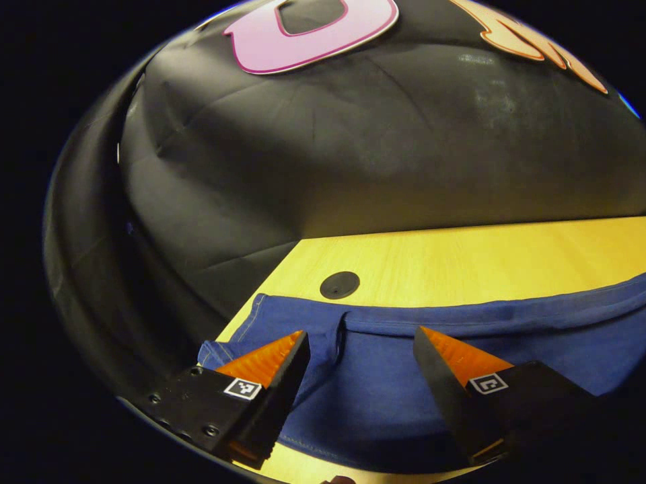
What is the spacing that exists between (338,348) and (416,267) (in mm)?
158

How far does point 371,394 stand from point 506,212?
0.34 meters

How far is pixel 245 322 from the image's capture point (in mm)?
237

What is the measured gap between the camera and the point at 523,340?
0.10m

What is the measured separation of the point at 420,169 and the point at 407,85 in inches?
5.43

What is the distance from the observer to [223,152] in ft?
1.13

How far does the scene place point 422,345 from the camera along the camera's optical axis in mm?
117

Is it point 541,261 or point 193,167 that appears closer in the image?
point 541,261

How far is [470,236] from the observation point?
0.27m

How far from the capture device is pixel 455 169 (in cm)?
23.9

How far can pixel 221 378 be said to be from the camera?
2.80 inches

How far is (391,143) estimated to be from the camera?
251 millimetres

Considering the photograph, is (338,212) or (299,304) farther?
(338,212)

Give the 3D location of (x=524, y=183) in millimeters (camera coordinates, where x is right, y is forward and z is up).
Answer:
(289, 201, 103)

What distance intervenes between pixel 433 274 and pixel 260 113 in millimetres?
373

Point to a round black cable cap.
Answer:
(340, 285)

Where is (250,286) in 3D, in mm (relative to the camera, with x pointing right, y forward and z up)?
(-180, 498, -121)

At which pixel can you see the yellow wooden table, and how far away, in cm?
[467, 255], 23.9 cm

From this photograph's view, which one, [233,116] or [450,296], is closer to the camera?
[450,296]
